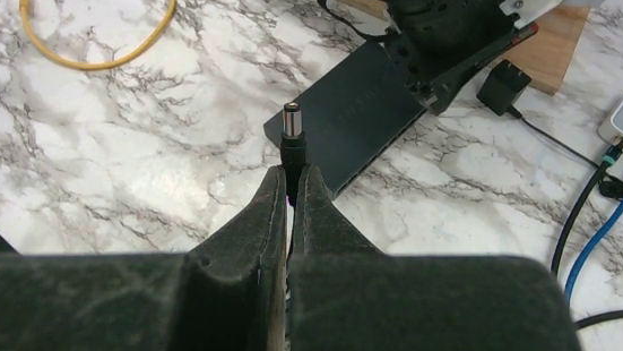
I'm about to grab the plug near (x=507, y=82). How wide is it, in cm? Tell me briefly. Best guess: 3.5 centimeters.
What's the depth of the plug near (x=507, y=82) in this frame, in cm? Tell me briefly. Roughly 43.9 centimeters from the viewpoint.
